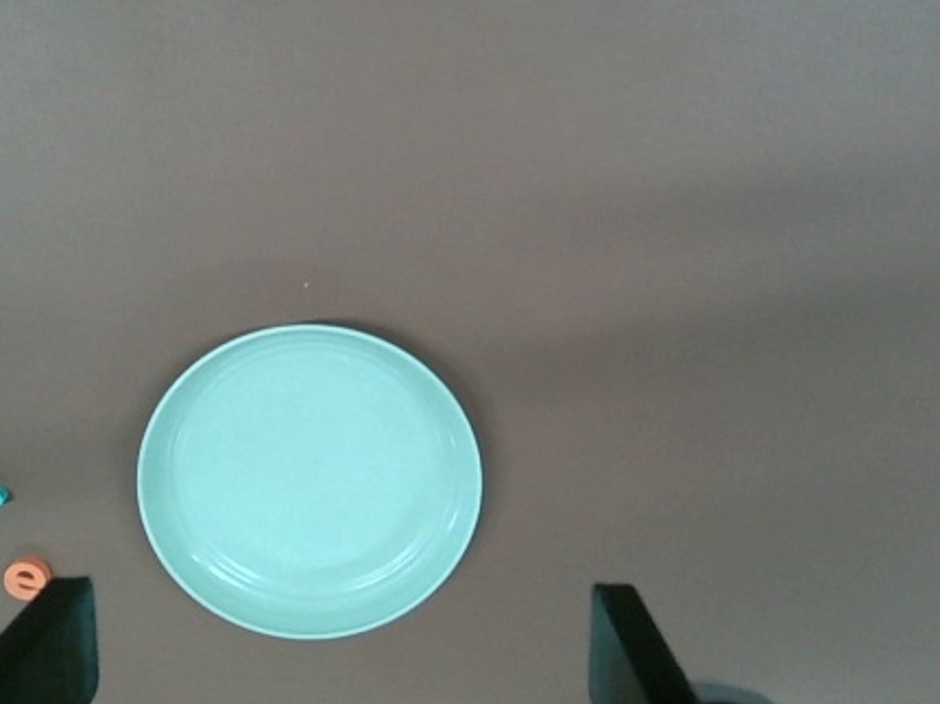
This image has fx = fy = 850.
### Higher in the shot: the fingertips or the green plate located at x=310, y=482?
The green plate located at x=310, y=482.

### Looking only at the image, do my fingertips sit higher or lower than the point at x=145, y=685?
Higher.

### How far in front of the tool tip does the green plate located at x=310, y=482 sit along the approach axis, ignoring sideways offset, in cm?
33.9 cm.

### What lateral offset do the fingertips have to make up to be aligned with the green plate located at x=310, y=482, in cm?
4.4 cm left.

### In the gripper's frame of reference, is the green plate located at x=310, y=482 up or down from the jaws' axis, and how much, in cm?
9.3 cm down.

